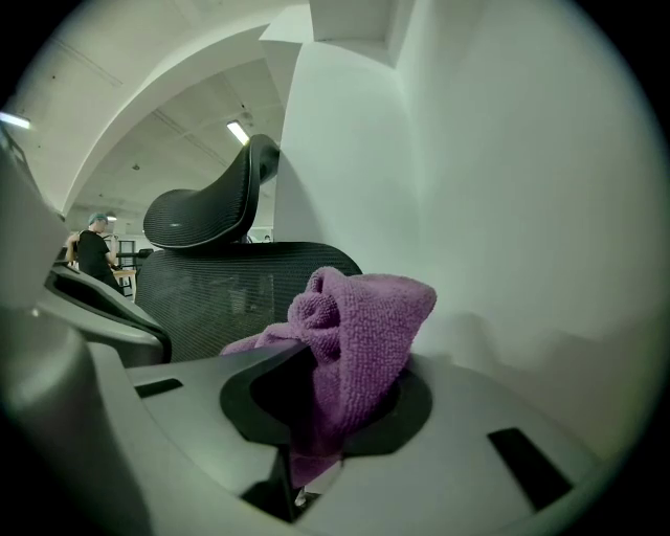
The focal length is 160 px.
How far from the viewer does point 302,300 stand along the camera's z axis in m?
0.095

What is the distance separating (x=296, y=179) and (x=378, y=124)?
15.4 centimetres

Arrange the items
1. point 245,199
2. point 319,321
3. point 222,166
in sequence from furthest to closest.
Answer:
point 222,166 > point 245,199 > point 319,321

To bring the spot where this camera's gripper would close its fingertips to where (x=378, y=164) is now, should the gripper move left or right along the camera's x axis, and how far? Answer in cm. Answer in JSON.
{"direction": "right", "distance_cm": 6.9}

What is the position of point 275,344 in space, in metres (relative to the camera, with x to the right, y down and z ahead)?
(-0.032, 0.046, 0.081)

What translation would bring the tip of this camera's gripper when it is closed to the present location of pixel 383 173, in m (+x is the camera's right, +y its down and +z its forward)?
(0.074, -0.171, 0.078)

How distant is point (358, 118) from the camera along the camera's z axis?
0.189m

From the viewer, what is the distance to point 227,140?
233.7cm

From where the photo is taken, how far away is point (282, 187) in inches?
7.61

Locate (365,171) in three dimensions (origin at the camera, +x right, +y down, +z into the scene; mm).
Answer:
(44, -122, 188)

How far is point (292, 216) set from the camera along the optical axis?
19.2 cm

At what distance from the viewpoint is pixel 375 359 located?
6.1 cm

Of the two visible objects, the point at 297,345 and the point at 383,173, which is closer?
the point at 297,345

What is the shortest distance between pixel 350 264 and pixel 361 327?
79 millimetres

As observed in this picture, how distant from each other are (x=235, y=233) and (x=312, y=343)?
0.140 m

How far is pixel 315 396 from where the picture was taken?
8.0 cm

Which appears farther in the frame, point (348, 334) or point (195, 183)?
point (195, 183)

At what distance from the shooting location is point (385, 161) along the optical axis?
186 millimetres

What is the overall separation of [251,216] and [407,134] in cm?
24.6

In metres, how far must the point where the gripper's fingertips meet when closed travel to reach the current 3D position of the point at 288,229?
0.137

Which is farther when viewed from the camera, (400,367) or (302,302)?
(302,302)

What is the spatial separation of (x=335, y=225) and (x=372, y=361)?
154 millimetres

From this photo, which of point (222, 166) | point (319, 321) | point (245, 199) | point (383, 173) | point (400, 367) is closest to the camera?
point (400, 367)

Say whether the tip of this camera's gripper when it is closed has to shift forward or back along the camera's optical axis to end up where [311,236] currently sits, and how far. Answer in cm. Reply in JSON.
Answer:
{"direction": "forward", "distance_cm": 8.1}

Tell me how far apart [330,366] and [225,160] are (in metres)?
4.568

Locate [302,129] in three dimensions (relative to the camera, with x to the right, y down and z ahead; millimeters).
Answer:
(-46, -202, 193)

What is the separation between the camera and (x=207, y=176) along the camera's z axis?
3289 millimetres
